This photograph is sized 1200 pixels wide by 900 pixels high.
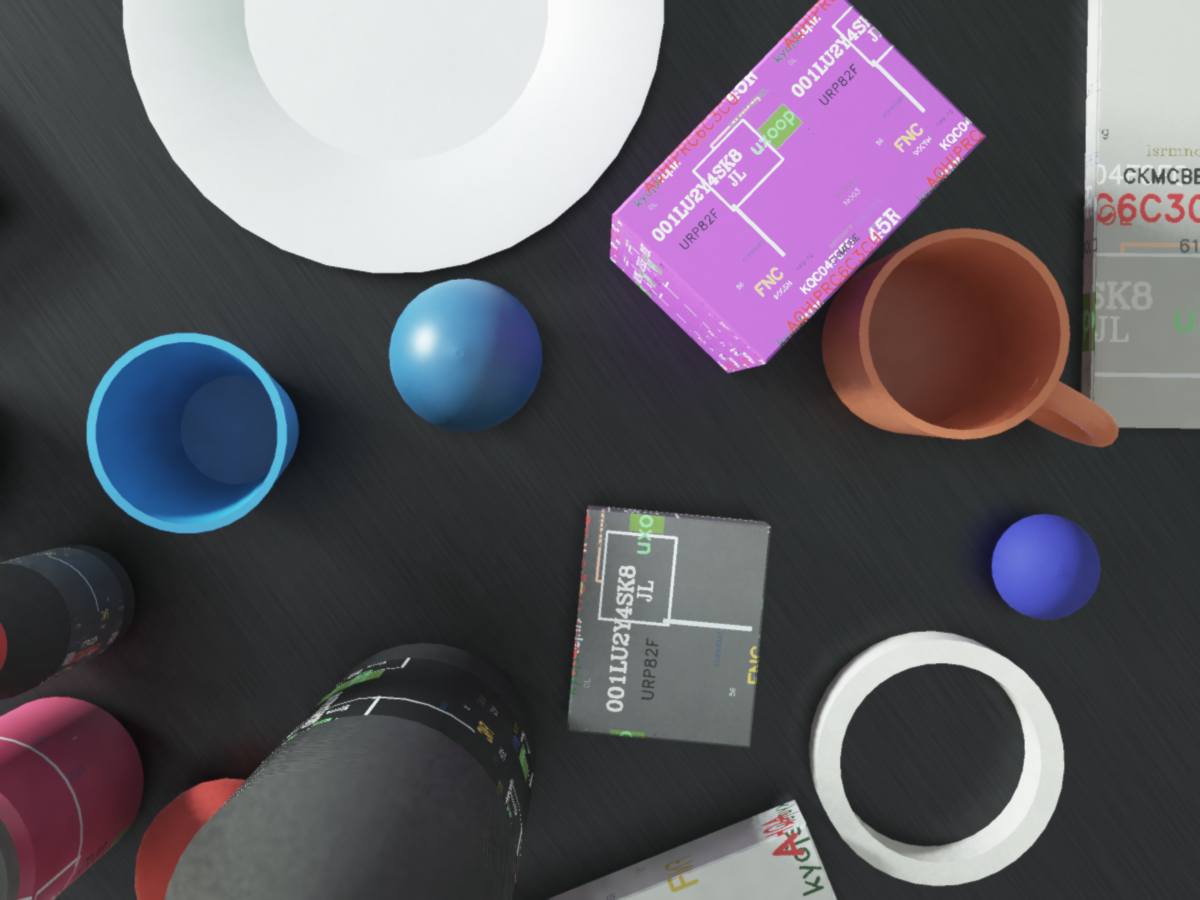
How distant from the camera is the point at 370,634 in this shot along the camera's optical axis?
0.675 meters

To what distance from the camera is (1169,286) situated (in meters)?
0.657

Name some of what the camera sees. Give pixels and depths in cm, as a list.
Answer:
- box [669,626]: 64.6 cm
- ball [465,355]: 61.5 cm

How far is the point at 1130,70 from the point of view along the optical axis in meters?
0.654

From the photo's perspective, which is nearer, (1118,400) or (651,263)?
(651,263)

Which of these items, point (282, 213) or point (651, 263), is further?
point (282, 213)

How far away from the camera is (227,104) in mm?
659

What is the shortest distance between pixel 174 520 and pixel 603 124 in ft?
0.715

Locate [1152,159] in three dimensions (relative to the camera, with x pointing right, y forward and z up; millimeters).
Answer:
(210, 655, 110)

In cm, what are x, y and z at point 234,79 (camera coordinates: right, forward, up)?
(-14.0, 66.1, 14.2)

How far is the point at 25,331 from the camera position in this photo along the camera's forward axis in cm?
67.2

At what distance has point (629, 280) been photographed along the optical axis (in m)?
0.671

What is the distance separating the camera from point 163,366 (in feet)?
2.027

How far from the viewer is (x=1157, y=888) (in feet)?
2.221

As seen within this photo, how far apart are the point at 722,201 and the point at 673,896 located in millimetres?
269

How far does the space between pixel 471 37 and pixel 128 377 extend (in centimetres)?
18.7

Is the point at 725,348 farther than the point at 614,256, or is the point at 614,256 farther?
the point at 614,256

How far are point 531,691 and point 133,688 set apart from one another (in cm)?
15.6
